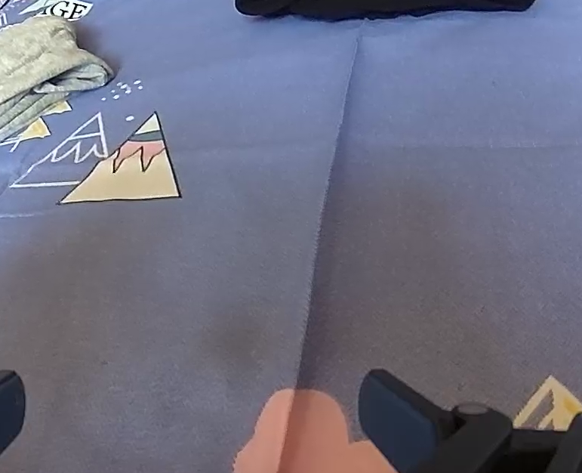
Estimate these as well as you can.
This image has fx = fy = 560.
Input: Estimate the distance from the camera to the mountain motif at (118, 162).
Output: Around 34.6 cm.
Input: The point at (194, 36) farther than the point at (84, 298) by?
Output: by 20.1 cm
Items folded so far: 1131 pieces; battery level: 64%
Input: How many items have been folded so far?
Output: 1131 pieces
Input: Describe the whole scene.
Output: A blue-grey fabric surface with a crease down the middle is printed with mountain drawings. A folded light grey cloth item lies at the upper left, and a black item sits at the top edge. Dark gripper parts and a salmon-coloured shape show along the bottom.
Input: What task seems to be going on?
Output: A gripper seems to be handling or sorting cloth items on a printed fabric surface.
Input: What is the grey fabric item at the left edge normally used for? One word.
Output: Clothing
